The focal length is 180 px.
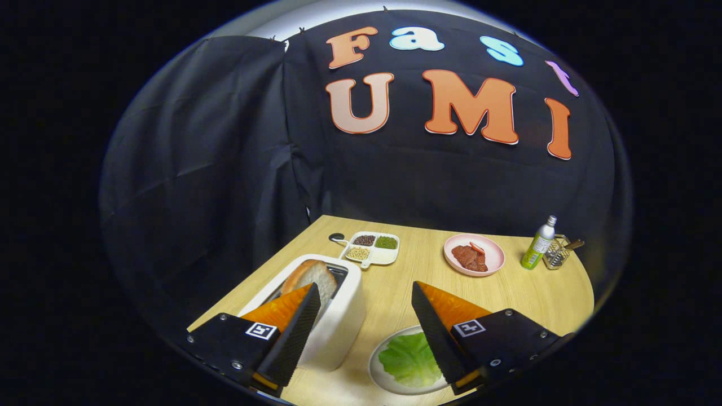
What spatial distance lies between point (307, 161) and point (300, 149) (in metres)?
0.083

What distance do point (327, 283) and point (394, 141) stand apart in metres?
0.652

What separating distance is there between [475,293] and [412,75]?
0.847 metres

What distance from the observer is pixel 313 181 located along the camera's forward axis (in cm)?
97.2

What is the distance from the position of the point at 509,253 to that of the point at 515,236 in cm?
21.9

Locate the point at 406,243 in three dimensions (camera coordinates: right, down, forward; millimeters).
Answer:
(133, 124, 592)

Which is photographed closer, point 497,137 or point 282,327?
point 282,327

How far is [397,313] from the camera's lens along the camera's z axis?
33.5cm

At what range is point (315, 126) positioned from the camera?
0.819 m

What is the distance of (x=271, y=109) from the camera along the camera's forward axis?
0.688 m

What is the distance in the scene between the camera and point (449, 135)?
573mm

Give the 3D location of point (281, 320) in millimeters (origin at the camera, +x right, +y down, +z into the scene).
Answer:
(-48, 72, 80)

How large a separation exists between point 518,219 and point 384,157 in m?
0.656

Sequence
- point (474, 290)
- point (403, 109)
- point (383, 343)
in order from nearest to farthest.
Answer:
point (383, 343) → point (474, 290) → point (403, 109)

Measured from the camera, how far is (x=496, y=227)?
2.121ft

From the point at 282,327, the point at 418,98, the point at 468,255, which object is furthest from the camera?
the point at 418,98

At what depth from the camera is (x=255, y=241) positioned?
787mm

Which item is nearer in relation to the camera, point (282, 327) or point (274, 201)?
point (282, 327)

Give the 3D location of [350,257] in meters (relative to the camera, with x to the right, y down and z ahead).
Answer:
(-0.045, 0.151, 0.504)

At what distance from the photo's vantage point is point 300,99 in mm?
735

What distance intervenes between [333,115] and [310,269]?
2.612 feet

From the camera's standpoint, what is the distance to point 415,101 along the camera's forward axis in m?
0.557

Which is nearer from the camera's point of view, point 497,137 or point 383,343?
point 383,343
